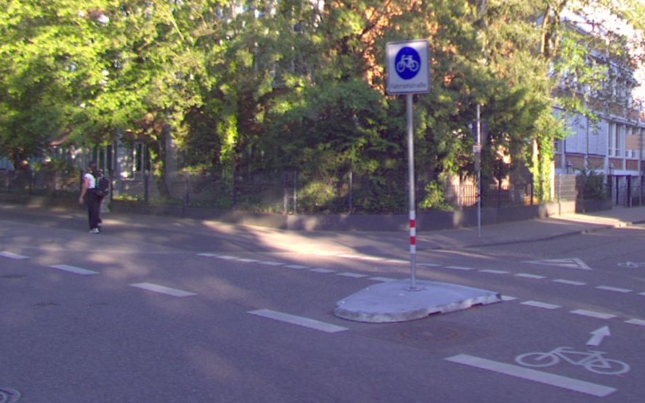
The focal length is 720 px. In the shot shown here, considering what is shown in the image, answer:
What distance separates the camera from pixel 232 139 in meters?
21.9

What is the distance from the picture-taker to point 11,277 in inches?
450

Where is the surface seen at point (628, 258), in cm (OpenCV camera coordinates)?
(573, 108, 1293)

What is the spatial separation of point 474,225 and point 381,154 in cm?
434

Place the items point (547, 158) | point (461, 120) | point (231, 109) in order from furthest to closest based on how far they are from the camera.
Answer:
1. point (547, 158)
2. point (461, 120)
3. point (231, 109)

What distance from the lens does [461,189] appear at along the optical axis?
75.7 ft

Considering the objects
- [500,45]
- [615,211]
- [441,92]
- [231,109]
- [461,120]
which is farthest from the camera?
[615,211]

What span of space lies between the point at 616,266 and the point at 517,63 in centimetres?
1226

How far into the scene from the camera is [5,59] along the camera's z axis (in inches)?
992

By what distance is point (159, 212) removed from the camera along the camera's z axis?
76.1 ft

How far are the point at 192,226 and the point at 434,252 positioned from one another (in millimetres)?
8069

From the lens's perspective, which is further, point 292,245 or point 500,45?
point 500,45

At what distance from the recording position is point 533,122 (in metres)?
19.8

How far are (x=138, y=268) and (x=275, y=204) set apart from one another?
365 inches

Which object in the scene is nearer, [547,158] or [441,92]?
[441,92]

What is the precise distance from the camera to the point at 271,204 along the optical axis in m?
21.3

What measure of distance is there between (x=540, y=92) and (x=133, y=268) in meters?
15.2

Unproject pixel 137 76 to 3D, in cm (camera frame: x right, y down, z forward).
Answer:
(-546, -369, 2283)

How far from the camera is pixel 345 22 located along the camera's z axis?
17.5m

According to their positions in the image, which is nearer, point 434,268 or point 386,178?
point 434,268

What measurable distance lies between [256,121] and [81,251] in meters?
8.47

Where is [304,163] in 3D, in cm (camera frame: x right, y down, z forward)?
(-41, -92, 1819)

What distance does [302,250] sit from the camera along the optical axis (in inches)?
598
